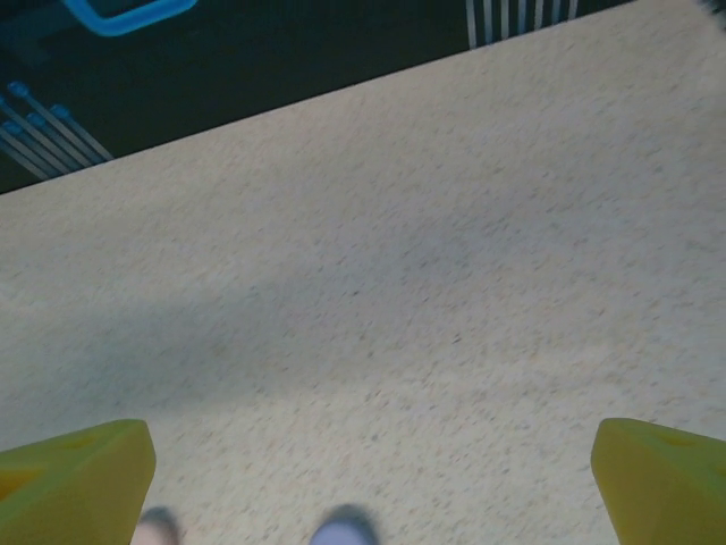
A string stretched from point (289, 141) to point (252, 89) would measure 8cm.
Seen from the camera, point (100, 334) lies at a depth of 47cm.
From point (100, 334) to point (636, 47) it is 64cm.
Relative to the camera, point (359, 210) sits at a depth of 45cm.
